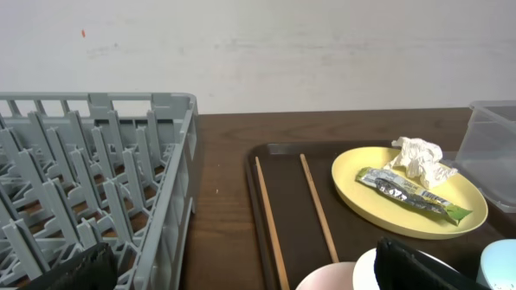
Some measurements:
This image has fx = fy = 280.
> Which of the two, the thin wooden chopstick at (x=282, y=273) or the round yellow plate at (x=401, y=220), is closer to the fingers of the gripper?
The thin wooden chopstick
